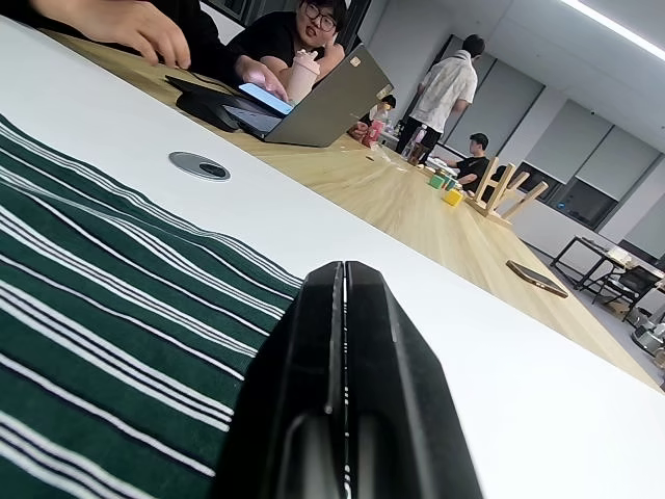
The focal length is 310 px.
From the viewpoint of this photo, the point at <87, 450> is 10.9cm away.
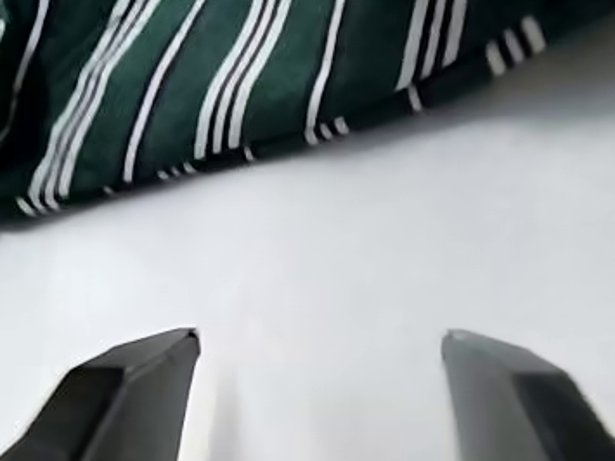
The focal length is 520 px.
From the viewpoint of this photo, the point at <278, 115> is 13.8cm away.
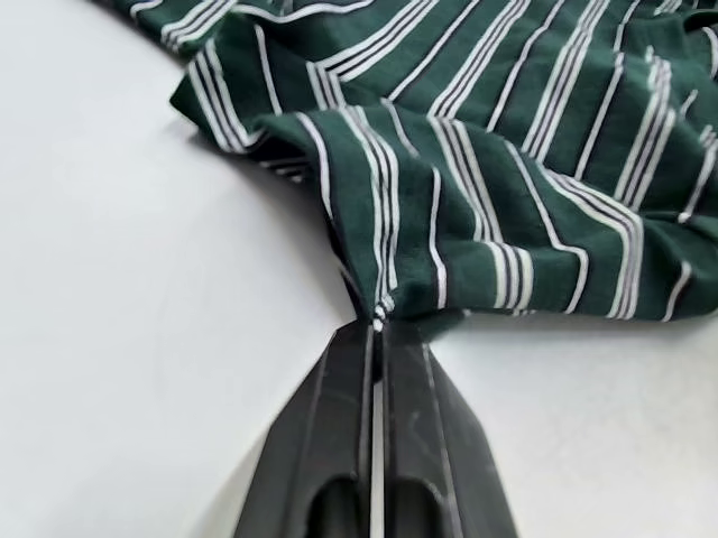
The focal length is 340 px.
From the viewpoint of this photo, the point at <434, 360> is 7.4cm away.
